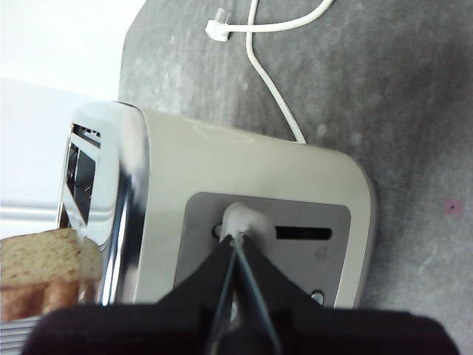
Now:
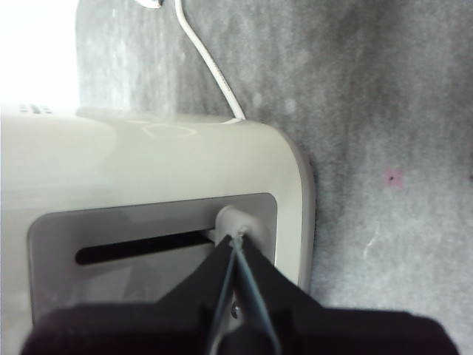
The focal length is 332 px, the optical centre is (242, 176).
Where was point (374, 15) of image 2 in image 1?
[446, 73]
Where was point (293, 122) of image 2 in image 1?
[358, 152]
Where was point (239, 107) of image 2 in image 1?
[302, 134]
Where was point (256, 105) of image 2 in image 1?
[319, 134]
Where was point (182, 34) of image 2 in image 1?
[249, 67]
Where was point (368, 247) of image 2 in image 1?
[424, 265]
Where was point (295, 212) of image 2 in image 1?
[364, 227]
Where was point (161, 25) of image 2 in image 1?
[225, 56]
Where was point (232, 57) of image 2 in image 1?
[300, 92]
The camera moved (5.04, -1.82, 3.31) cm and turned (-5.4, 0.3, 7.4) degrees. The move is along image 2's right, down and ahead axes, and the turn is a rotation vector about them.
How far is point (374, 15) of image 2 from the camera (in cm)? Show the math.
Same point in image 1: (446, 73)
Lens distortion: small
With the camera's turn undone = (446, 73) rotated by (5.4, -0.3, -7.4) degrees = (434, 11)
Disparity in x = 434 − 374 = 60 px
Pixels from centre = 434 − 242 = 192 px
Depth = (focal length × move right − pixels from centre × move ahead) / disparity = (332 × 5.04 − 192 × 3.31) / 60 = (1673.28 − 635.52) / 60 = 1037.76 / 60 = 17.3 cm
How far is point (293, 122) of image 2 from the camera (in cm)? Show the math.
Same point in image 1: (358, 152)
Lens distortion: small
With the camera's turn undone = (358, 152) rotated by (5.4, -0.3, -7.4) degrees = (351, 105)
Disparity in x = 351 − 293 = 58 px
Pixels from centre = 351 − 242 = 109 px
Depth = (focal length × move right − pixels from centre × move ahead) / disparity = (332 × 5.04 − 109 × 3.31) / 58 = (1673.28 − 360.79) / 58 = 1312.49 / 58 = 22.6 cm
